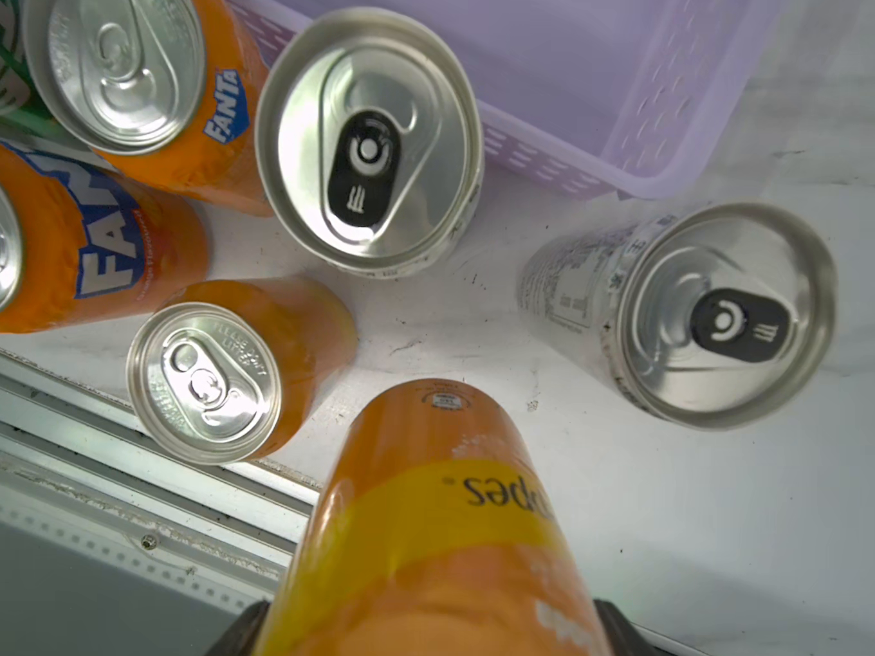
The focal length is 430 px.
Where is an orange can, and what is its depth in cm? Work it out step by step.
Location: (17, 240)
Edge pixels: (7, 331), (49, 153)
Size in pixels = sqrt((49 - 7)**2 + (331 - 153)**2) = 183 px
Physical size ~ 6.2 cm
Distance = focal length * physical size / size in pixels = 430 * 6.2 / 183 = 14.6 cm
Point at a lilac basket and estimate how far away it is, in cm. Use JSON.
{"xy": [608, 80], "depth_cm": 22.4}
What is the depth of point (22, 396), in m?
0.28
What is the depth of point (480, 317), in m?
0.26
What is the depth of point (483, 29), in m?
0.22
